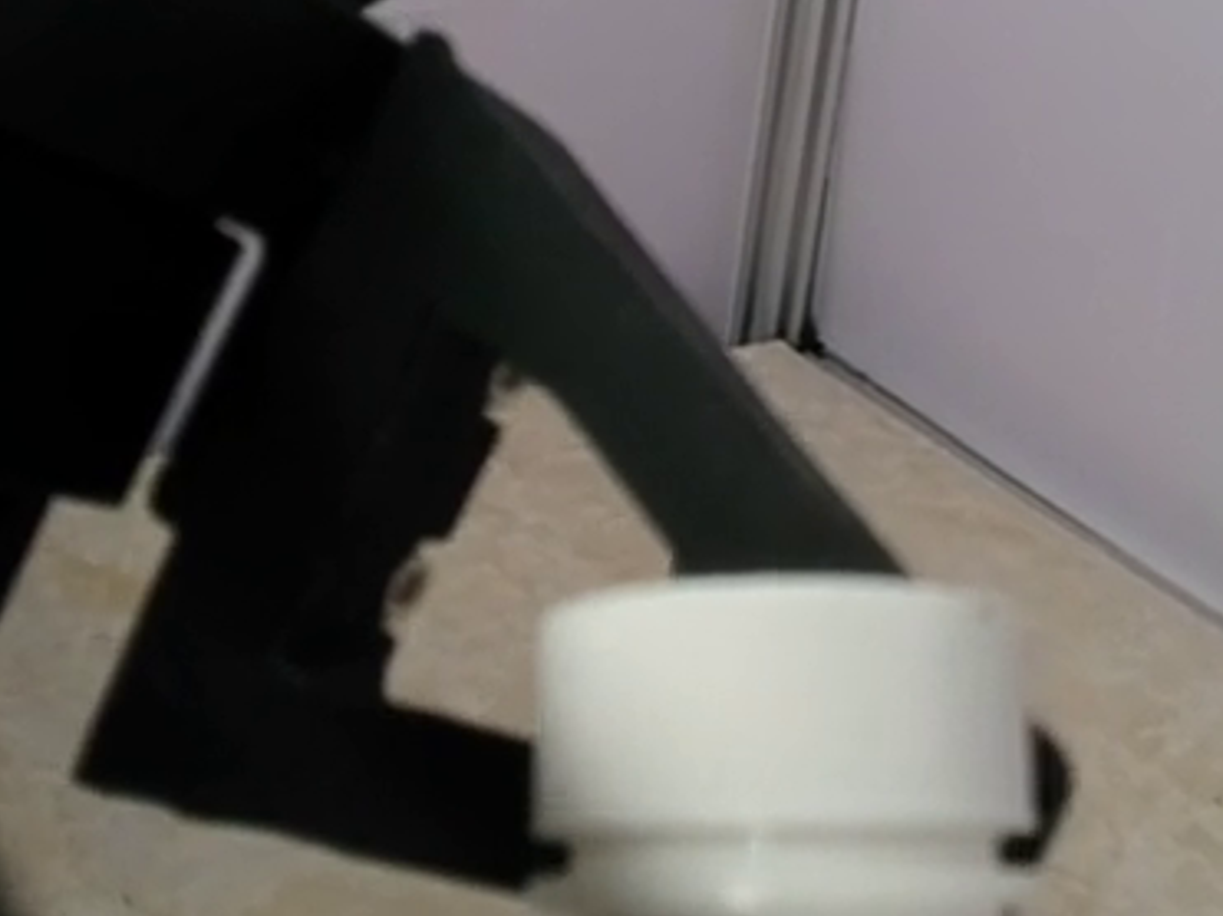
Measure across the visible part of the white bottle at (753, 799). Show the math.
Real size ~ 2.6 cm
Endpoints: (538, 799), (1030, 799)
Size in pixels = 1030 - 538 = 492 px
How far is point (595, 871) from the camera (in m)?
0.081
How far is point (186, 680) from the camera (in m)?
0.129
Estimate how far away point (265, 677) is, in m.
0.127
